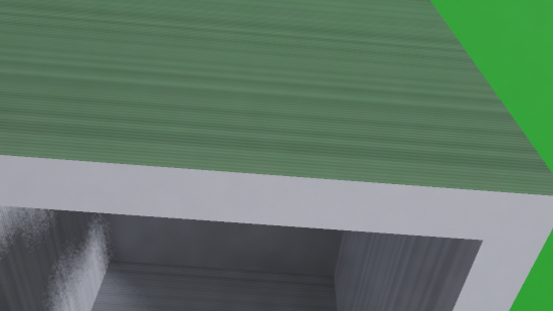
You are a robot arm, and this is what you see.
Query: Camera distance of the bin located at (231, 147)?
Result: Approximately 64 mm
Query: I need to know which of pixel (284, 76) and pixel (541, 92) is farther from the camera.
Result: Pixel (541, 92)
Query: How long would a straight line from the bin located at (231, 147) to pixel (284, 76) be?
Result: Approximately 22 mm
Query: Which has the larger depth value, pixel (330, 63) or pixel (16, 258)?
Result: Pixel (16, 258)
Query: Tell me how far into the scene pixel (32, 0) sits, measured from the camera.
Result: Approximately 100 mm
